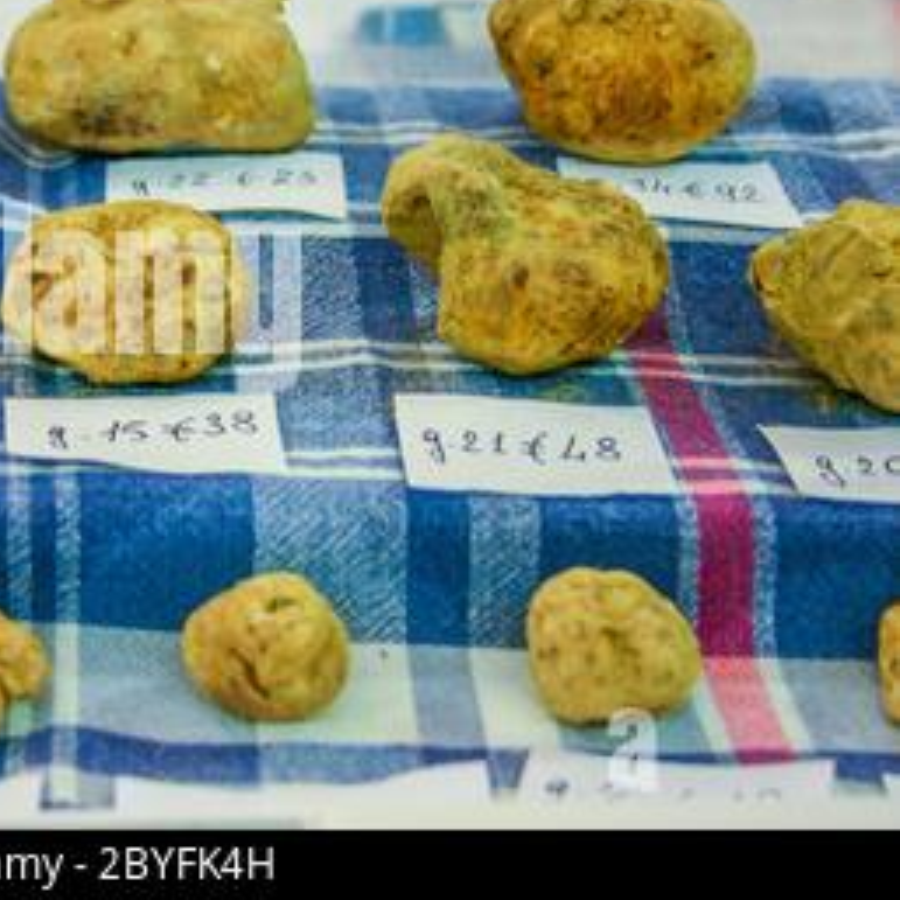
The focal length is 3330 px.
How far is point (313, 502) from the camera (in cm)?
43.4
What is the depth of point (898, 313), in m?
0.448
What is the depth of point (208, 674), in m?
0.419
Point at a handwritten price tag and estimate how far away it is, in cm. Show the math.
Pixel: (670, 782)
Edge pixels: (523, 779), (831, 782)
Apparent size = √((831 − 523)² + (782 − 779)²) = 308 px
Actual size ≈ 3.8 cm
Distance = focal length × actual size ÷ apparent size = 3330 × 3.8 ÷ 308 = 41.1 cm
